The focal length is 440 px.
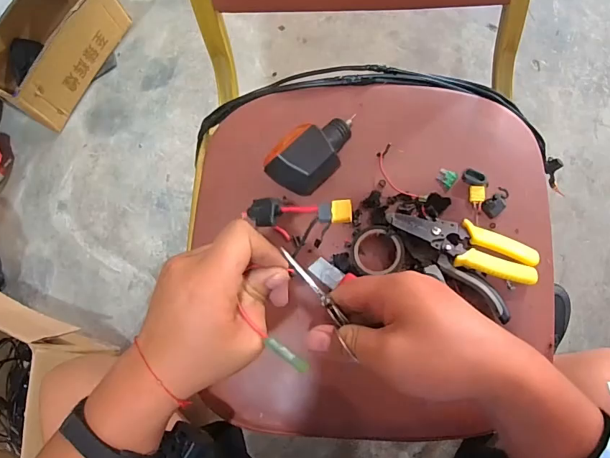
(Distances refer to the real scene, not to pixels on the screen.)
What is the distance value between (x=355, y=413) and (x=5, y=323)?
2.047 feet

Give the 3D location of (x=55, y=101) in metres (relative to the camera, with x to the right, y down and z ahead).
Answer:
(-0.649, -0.321, 0.982)

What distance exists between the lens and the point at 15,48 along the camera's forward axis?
1.04 metres

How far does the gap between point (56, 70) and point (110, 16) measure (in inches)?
8.48

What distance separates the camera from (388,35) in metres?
0.99

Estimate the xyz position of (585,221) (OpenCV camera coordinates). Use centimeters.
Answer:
(62.2, -0.3, 84.0)

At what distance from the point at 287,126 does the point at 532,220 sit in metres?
0.29

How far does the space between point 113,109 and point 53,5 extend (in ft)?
1.51

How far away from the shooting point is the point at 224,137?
48.8 centimetres

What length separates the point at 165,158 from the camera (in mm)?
983

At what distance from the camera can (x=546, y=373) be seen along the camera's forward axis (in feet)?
0.74

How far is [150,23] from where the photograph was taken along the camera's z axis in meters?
1.09

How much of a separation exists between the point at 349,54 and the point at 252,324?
0.88 metres

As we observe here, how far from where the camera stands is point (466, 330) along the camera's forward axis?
0.24 m

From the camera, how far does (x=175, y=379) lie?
26.7cm

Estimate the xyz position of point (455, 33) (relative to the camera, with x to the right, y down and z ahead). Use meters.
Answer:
(0.383, -0.480, 0.982)

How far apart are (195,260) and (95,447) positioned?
6.22 inches

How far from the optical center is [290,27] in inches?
40.56
